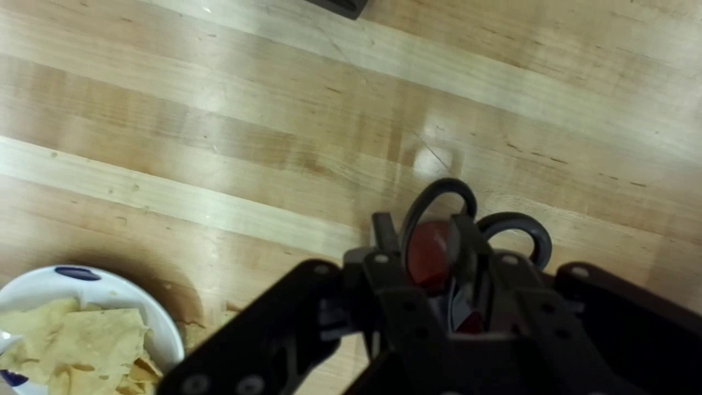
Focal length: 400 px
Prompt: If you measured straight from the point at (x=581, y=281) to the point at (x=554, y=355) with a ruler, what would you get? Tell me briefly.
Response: About 45 mm apart.

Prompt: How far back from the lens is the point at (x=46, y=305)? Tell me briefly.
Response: About 275 mm from the camera.

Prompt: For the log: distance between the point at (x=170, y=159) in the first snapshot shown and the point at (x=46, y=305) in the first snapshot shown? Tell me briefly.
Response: roughly 134 mm

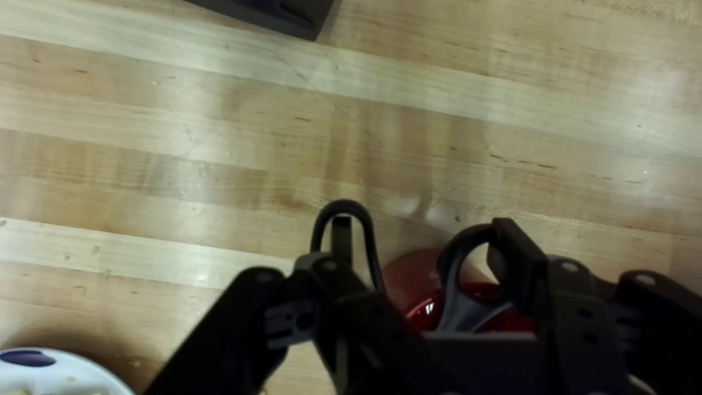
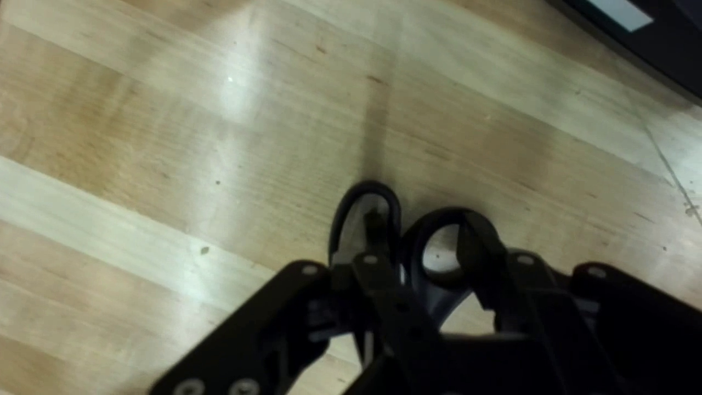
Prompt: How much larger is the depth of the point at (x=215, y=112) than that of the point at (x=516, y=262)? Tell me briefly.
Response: Roughly 44 mm.

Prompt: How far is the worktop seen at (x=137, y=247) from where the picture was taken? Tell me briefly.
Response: Looks like 179 mm.

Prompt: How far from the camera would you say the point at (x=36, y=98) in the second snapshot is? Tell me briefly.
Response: It's 231 mm away.

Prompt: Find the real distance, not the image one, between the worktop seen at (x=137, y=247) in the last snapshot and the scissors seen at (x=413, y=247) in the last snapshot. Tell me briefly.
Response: Close to 121 mm.

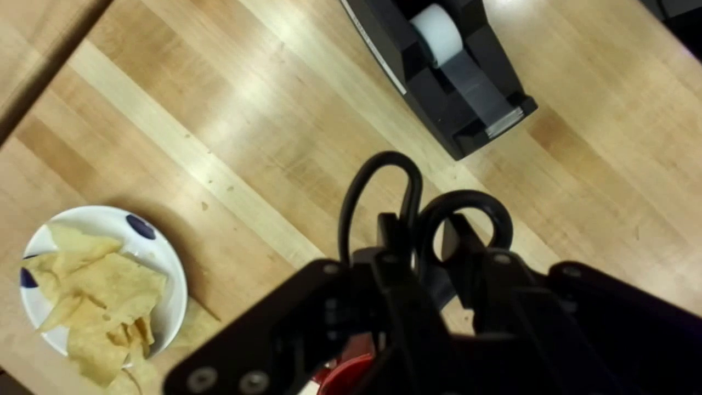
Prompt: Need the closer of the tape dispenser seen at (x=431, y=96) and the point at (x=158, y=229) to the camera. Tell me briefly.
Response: The tape dispenser seen at (x=431, y=96) is closest.

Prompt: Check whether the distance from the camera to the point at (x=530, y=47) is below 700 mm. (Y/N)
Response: Y

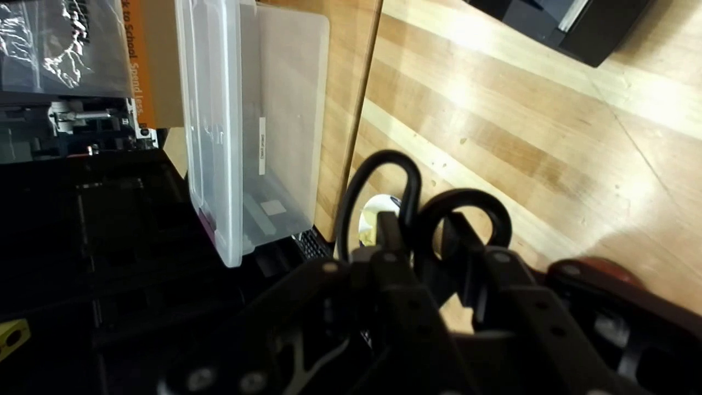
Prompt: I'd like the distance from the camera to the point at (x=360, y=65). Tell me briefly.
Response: It's about 533 mm away.

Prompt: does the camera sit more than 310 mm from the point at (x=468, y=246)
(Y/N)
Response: N

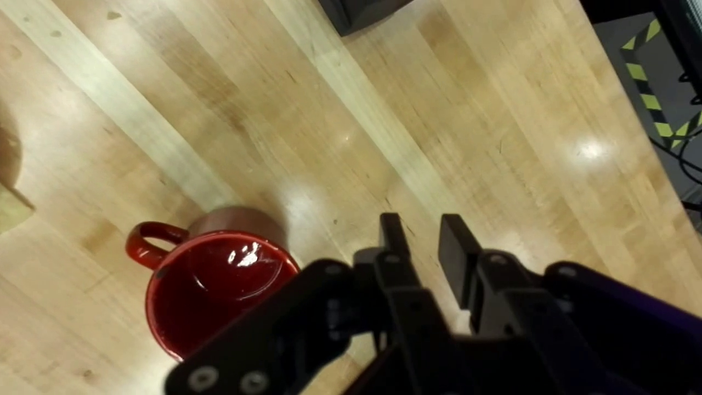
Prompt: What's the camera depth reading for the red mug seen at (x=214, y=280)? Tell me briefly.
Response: Its depth is about 298 mm.

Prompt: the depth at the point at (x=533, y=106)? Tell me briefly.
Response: Estimated at 336 mm.

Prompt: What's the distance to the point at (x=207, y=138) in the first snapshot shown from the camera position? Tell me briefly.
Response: Somewhere near 262 mm.

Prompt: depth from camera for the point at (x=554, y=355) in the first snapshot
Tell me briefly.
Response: It's 78 mm away.

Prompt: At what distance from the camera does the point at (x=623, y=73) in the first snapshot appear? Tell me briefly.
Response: 251 mm from the camera.

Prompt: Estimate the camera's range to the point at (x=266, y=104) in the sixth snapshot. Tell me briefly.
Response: Maybe 291 mm.

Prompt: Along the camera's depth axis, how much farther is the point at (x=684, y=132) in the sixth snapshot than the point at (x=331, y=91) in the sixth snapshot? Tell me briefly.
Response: The gap is 1284 mm.

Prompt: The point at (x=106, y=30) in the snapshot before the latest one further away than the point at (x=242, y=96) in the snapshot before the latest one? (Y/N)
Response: Y

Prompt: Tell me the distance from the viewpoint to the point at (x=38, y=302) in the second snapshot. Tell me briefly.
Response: It's about 248 mm away.

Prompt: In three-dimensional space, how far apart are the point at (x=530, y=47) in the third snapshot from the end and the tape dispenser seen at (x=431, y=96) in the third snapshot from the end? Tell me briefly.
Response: approx 103 mm

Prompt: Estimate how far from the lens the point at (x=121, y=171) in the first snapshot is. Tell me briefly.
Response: It's 269 mm away.

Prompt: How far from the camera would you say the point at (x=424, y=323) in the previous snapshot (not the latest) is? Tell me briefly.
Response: About 89 mm.

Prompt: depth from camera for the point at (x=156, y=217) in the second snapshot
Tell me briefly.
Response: Roughly 245 mm.

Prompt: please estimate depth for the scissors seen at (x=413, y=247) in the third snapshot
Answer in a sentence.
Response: The scissors seen at (x=413, y=247) in the third snapshot sits about 168 mm away.

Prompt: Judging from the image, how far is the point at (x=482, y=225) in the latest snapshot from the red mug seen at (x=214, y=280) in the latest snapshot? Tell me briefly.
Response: It's about 225 mm.

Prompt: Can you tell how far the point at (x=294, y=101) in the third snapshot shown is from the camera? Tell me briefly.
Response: 168 mm or so.

